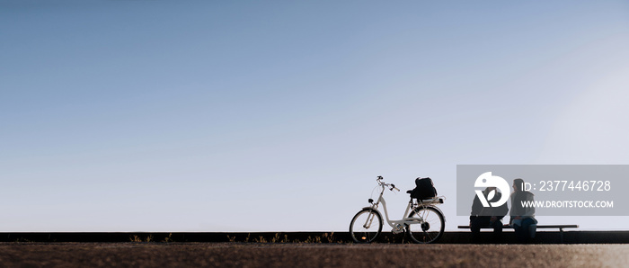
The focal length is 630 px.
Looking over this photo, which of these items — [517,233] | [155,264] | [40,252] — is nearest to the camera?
[155,264]

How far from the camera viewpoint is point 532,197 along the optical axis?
41.9 ft

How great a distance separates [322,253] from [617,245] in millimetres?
4938

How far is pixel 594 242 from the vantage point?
43.8 feet

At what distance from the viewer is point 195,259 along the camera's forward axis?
6137mm

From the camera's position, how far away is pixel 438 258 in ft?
20.6

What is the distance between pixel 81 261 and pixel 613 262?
5082 millimetres

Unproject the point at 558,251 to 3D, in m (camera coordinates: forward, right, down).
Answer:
(7.48, 2.90, 1.39)

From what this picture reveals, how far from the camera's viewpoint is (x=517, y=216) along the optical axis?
1264cm

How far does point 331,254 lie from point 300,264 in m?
1.36

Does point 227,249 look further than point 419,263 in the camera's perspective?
Yes

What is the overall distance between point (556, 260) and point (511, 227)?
6.85 meters

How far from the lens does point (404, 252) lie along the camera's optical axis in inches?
288

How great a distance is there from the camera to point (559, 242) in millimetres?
13242

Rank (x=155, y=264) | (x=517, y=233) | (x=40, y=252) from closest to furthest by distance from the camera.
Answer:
(x=155, y=264), (x=40, y=252), (x=517, y=233)

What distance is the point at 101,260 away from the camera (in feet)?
19.6

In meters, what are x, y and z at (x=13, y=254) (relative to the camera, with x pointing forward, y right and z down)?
(6.49, -3.09, 1.24)

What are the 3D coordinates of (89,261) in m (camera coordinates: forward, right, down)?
(5.88, -2.10, 1.19)

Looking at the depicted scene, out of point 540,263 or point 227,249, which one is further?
point 227,249

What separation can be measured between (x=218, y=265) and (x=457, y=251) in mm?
3110

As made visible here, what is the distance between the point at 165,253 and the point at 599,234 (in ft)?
33.0

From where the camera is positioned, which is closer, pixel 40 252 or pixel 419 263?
pixel 419 263

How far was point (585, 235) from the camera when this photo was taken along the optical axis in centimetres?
1339
